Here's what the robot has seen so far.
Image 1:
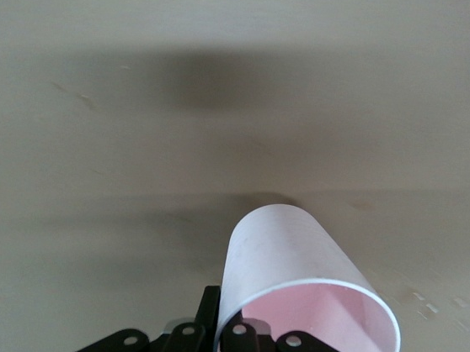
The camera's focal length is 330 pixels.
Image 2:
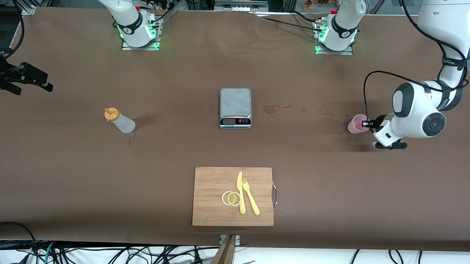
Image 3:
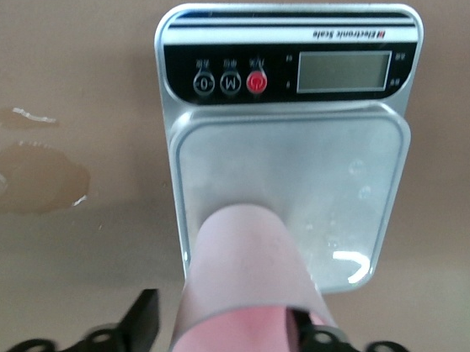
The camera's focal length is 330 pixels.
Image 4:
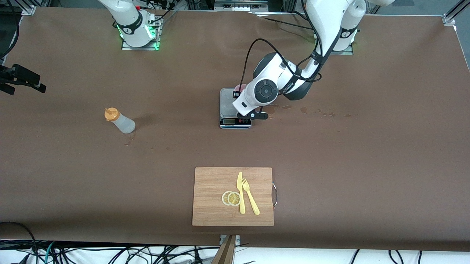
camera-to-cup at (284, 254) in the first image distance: 13.2 centimeters
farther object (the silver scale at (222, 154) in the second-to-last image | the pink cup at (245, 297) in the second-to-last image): the silver scale
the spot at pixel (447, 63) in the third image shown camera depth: 20.8 centimeters
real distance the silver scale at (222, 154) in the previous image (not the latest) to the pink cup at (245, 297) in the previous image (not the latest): 8.6 centimeters
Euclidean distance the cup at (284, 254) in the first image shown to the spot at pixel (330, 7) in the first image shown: 12.4 centimeters
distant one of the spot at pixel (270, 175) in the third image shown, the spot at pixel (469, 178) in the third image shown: the spot at pixel (469, 178) in the third image shown
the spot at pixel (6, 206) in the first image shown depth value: 20.8 centimeters
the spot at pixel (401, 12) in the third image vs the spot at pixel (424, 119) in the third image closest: the spot at pixel (401, 12) in the third image
